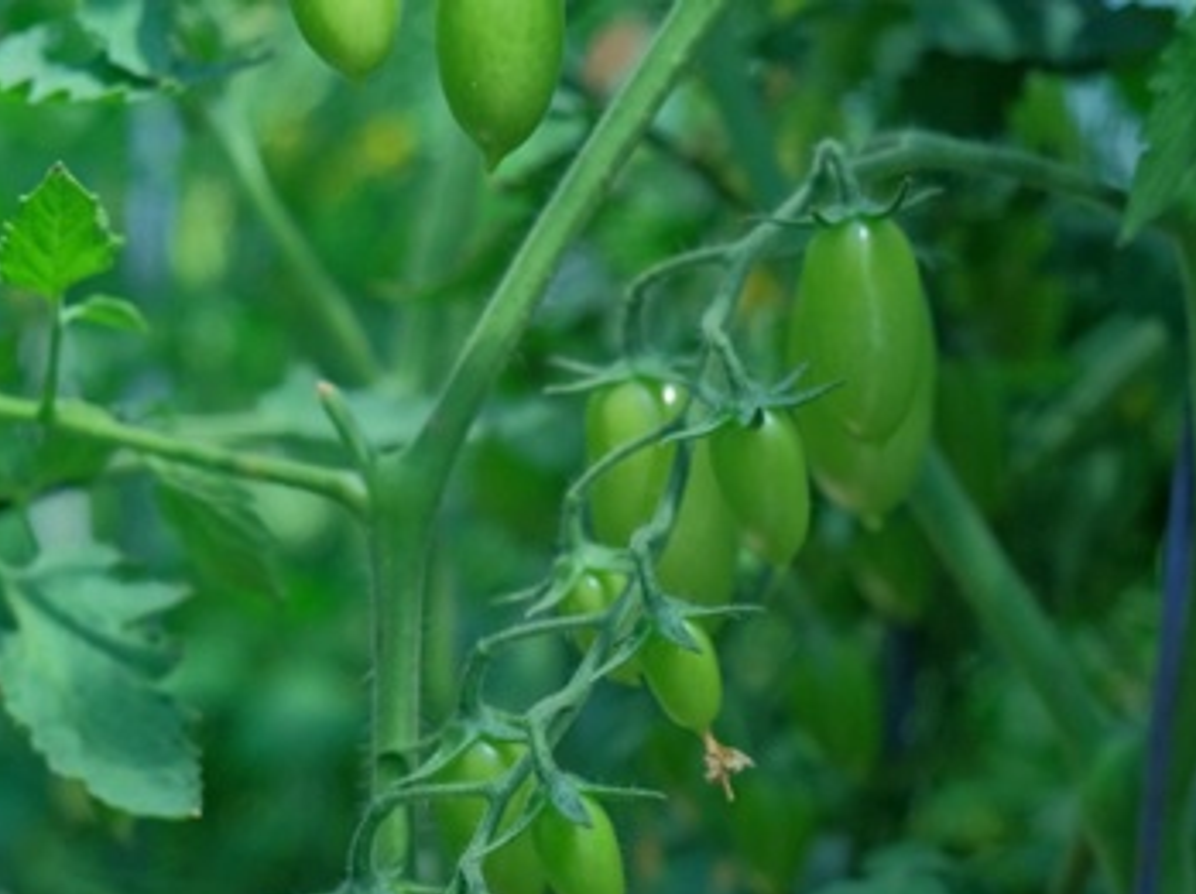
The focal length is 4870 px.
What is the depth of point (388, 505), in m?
0.83
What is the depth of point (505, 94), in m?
0.79
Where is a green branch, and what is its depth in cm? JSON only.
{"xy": [152, 443], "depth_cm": 88.6}
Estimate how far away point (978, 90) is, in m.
1.05
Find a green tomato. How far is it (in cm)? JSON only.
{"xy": [861, 330], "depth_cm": 83.7}
